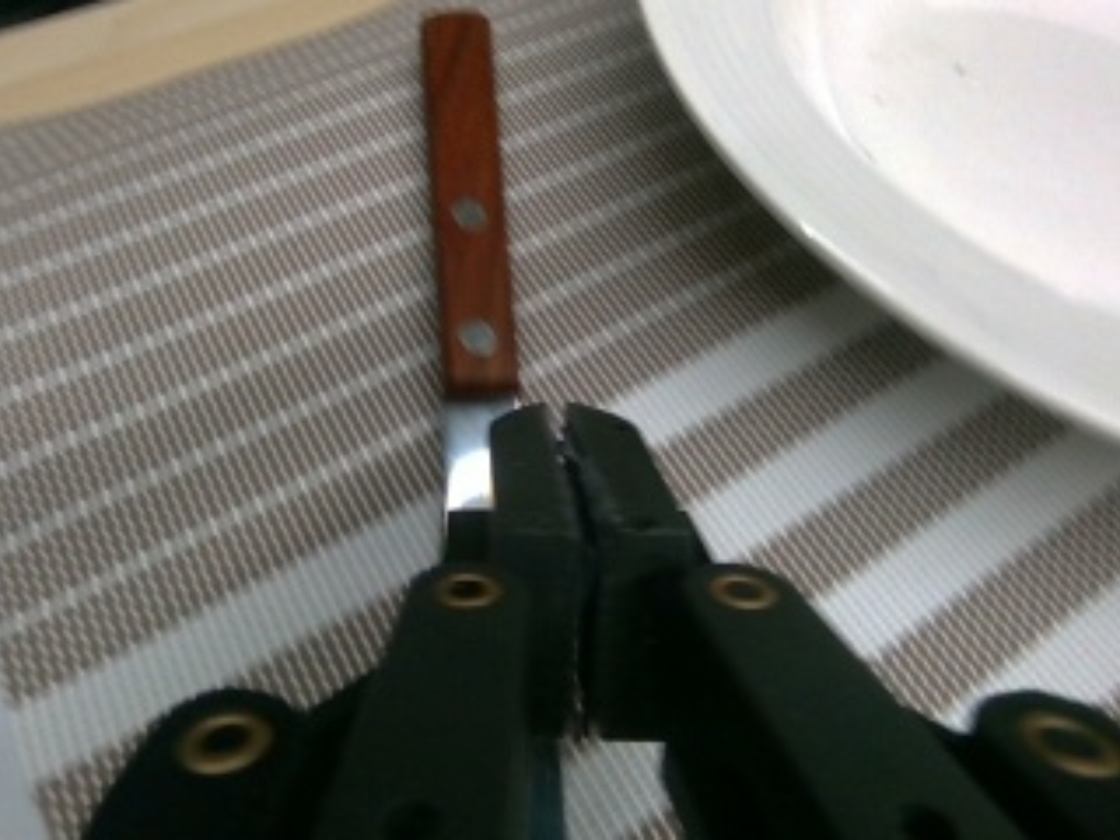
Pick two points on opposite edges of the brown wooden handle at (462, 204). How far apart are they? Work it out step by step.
Physical size ≈ 1.3 cm
Opposite edges: (431, 207), (501, 202)
Apparent size = √((501 - 431)² + (207 - 202)²) = 70 px
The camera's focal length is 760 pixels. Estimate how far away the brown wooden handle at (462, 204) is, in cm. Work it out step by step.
Distance from the camera = focal length · physical size / apparent size = 760 · 1.3 / 70 = 14.1 cm
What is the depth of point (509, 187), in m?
0.155
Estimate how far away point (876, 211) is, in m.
0.114
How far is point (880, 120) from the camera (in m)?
0.159
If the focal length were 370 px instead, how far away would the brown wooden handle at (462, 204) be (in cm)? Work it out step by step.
Distance from the camera = focal length · physical size / apparent size = 370 · 1.3 / 70 = 6.9 cm
